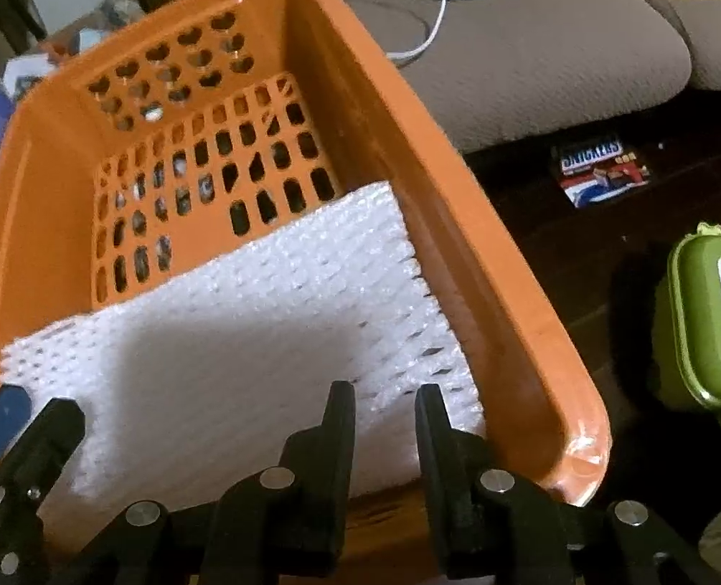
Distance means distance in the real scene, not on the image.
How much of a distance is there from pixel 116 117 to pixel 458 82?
315mm

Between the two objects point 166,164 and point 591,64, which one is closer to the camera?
point 166,164

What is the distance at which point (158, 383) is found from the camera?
0.472 ft

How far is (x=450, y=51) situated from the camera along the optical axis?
40.0 cm

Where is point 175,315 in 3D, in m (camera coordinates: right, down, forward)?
(-0.067, 0.009, 0.151)

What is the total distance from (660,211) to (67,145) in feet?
2.975

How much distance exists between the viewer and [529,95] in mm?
413

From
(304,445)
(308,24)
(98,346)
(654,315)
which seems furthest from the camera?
(654,315)

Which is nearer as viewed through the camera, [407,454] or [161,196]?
[407,454]

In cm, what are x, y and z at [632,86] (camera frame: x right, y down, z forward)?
(34.3, -26.1, 43.7)

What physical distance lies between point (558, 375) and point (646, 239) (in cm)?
76.5

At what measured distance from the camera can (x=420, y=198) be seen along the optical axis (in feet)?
0.424

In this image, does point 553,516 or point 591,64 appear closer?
point 553,516

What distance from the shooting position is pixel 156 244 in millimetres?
242

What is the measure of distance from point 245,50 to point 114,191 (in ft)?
0.455

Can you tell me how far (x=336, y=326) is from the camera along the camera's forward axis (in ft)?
0.437

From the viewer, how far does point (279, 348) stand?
135mm

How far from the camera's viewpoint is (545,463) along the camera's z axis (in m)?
0.089

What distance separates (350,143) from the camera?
0.200 m

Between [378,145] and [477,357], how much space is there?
0.085 meters

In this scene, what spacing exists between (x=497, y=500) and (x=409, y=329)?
0.225 feet

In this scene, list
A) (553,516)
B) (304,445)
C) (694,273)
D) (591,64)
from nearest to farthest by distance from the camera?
(553,516) → (304,445) → (591,64) → (694,273)

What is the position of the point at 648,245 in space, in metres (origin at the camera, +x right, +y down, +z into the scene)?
(0.517, -0.082, 0.671)
